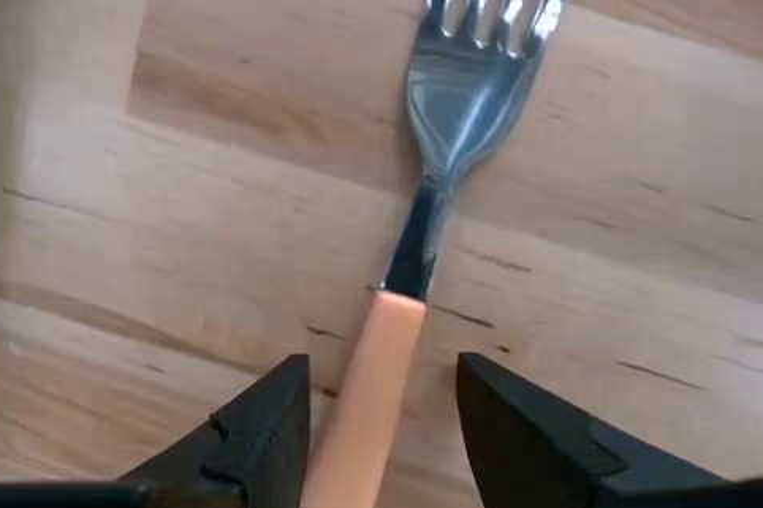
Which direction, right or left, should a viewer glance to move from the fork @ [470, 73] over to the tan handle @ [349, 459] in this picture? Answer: left
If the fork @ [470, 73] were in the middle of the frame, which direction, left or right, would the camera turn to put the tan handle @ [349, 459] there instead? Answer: left
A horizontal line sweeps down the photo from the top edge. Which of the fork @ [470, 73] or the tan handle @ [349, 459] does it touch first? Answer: the fork
